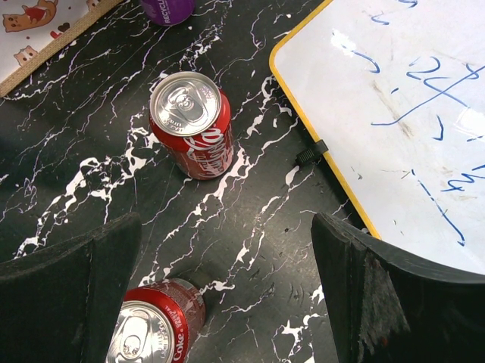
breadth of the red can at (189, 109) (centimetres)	6
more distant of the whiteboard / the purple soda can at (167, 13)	purple soda can
